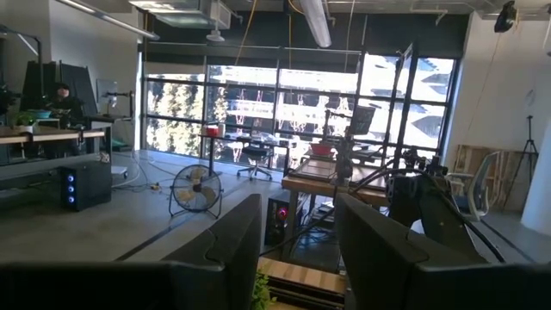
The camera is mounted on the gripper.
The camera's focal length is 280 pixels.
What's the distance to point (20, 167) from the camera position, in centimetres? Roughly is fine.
The camera is 258 centimetres from point (20, 167).

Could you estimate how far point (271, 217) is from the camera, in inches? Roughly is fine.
Its depth is about 103 inches.

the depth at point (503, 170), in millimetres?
The depth is 3912 millimetres.

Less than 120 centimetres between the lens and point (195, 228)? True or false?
false

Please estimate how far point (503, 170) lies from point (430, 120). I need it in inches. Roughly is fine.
Roughly 46 inches in a straight line.

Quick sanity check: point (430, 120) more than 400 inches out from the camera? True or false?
false

